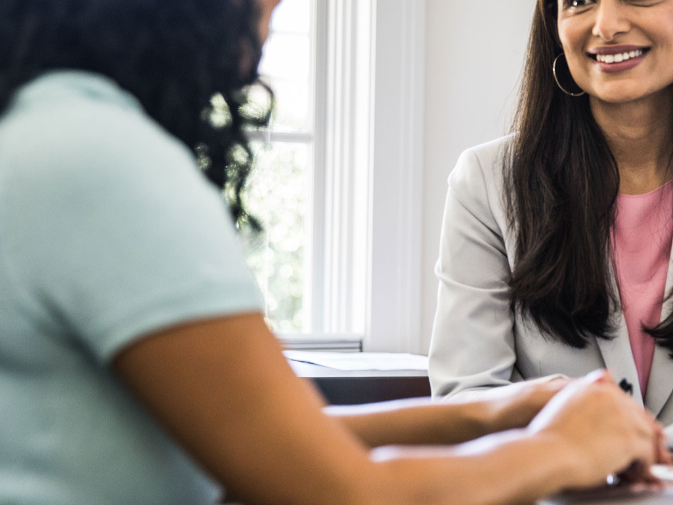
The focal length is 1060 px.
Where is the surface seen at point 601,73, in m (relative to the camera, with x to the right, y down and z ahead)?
(0.40, -0.27, 1.56)

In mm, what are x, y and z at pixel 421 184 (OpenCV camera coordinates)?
(199, -158, 2460)

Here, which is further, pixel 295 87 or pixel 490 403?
pixel 295 87

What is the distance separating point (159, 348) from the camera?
60 cm

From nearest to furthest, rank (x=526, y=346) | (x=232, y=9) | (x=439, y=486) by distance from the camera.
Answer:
(x=439, y=486), (x=232, y=9), (x=526, y=346)

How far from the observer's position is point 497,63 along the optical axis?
2.49m

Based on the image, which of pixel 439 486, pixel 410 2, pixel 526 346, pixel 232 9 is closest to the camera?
pixel 439 486

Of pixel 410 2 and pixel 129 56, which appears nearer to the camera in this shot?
pixel 129 56

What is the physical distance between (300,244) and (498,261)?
1149 mm

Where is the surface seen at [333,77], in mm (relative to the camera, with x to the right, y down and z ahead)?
(-6, -428, 2585)

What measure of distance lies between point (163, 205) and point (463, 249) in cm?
95

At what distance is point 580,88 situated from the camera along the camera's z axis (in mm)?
1635

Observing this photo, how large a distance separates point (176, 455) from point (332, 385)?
1.21m

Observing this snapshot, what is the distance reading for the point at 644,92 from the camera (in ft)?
5.06

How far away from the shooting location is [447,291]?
1.50m

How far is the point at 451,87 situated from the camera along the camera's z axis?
8.13 feet

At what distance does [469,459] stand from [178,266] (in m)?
0.22

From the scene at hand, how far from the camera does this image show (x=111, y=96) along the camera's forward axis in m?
0.67

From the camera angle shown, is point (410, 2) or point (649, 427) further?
point (410, 2)

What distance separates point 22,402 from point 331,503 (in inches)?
7.6

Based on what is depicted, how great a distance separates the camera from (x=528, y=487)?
67 cm

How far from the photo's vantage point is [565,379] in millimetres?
1021

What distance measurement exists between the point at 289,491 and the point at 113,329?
13cm
